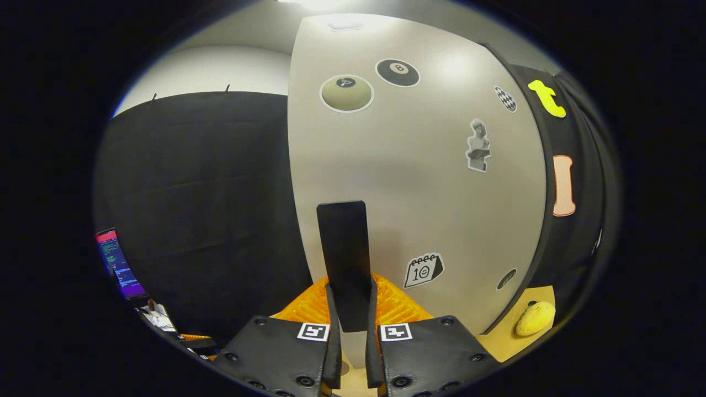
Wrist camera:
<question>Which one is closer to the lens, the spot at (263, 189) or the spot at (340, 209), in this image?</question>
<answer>The spot at (340, 209).</answer>
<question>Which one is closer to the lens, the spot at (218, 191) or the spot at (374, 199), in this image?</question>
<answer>The spot at (374, 199).</answer>
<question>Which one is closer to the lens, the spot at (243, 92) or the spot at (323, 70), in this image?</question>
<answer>The spot at (323, 70).</answer>
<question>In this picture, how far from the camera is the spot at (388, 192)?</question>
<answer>Approximately 13.6 centimeters.</answer>
